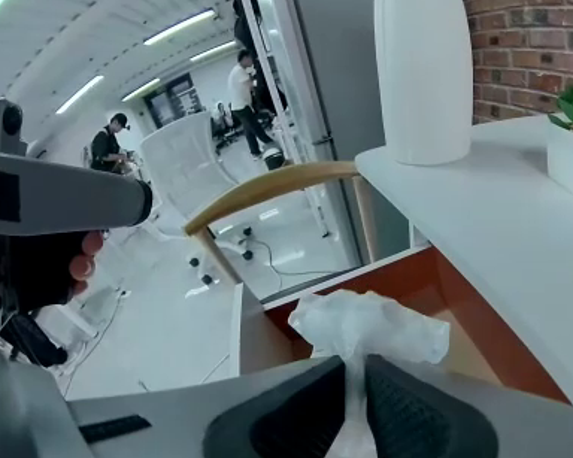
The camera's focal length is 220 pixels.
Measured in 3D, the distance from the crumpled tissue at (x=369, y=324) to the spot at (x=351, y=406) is 1.7 inches.
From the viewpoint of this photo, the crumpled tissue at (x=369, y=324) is 4.1 inches away.
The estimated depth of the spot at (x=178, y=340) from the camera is 49.4 inches.
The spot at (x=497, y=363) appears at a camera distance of 6.7 inches.
